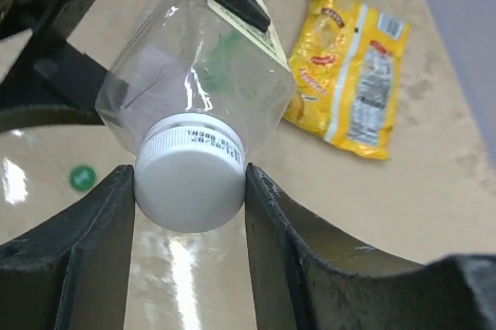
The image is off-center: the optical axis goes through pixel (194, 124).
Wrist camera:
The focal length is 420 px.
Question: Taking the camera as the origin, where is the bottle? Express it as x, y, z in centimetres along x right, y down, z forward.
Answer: (0.2, -1.4, 16.9)

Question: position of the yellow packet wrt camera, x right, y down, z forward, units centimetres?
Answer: (22.0, -10.6, 58.8)

